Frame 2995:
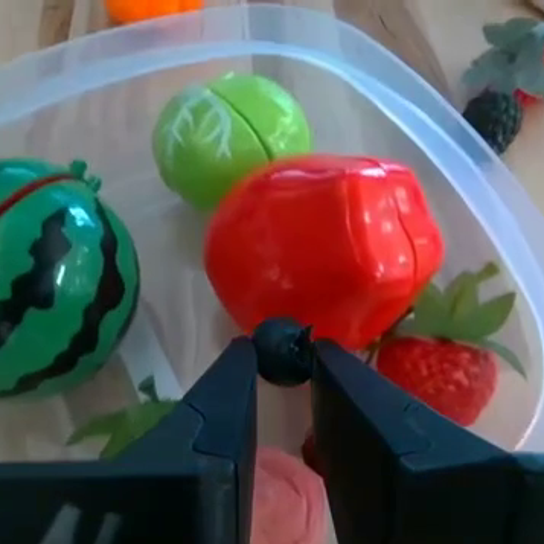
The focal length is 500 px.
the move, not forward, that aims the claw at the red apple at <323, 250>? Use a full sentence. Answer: The sideways and vertical offset from the gripper's axis to the red apple at <323, 250> is 0.008 m right and 0.022 m up.
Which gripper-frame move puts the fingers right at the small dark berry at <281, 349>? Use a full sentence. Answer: Measured from the fingertips in the gripper frame, the small dark berry at <281, 349> lies 0.002 m left, 0.004 m up and 0.003 m back.
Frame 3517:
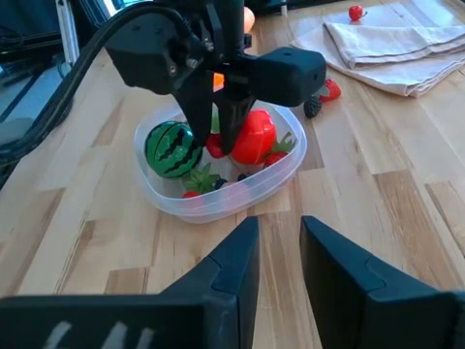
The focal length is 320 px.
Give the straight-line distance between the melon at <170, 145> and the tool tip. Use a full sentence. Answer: The melon at <170, 145> is located 0.220 m from the end effector's fingertips.
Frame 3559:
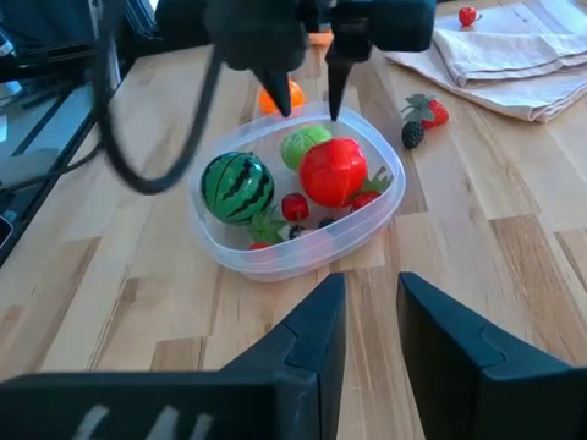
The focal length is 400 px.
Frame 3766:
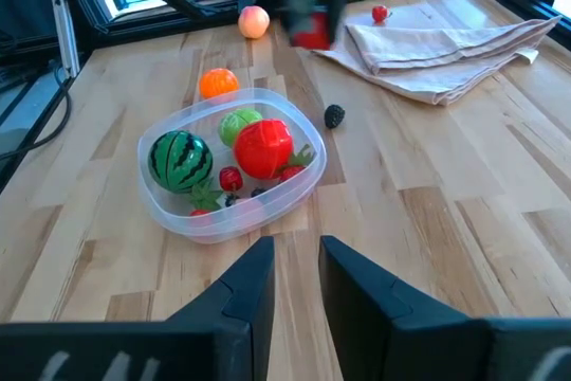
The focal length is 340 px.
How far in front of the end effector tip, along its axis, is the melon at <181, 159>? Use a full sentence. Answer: Only counting the approach direction, the melon at <181, 159> is forward of the fingertip plane by 0.198 m.
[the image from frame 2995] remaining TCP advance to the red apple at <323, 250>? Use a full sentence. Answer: In the gripper's forward direction, the gap from the tips to the red apple at <323, 250> measures 0.010 m.
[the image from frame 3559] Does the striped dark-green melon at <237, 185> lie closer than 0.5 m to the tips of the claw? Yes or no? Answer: yes
